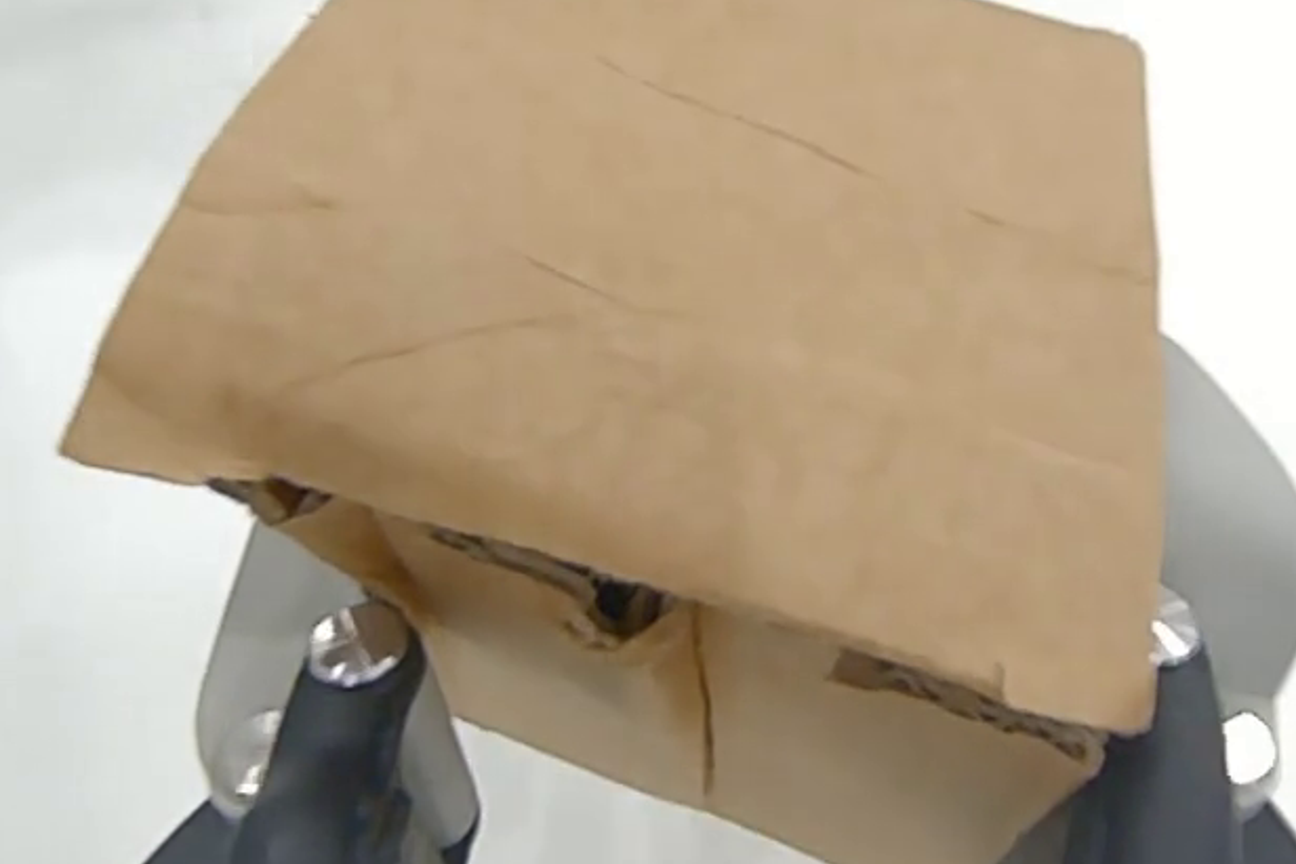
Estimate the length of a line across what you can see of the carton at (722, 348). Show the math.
Physical size ≈ 8.3 cm
Edge pixels: (216, 142), (1160, 528)
Size in pixels = √((1160 − 216)² + (528 − 142)²) = 1020 px
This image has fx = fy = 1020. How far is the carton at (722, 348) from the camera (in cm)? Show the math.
Depth = focal length × physical size / size in pixels = 1020 × 8.3 / 1020 = 8.3 cm
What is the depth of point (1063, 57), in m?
0.103
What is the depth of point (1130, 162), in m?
0.095
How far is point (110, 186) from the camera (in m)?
0.295
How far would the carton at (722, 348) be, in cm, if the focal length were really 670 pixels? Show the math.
Depth = focal length × physical size / size in pixels = 670 × 8.3 / 1020 = 5.5 cm
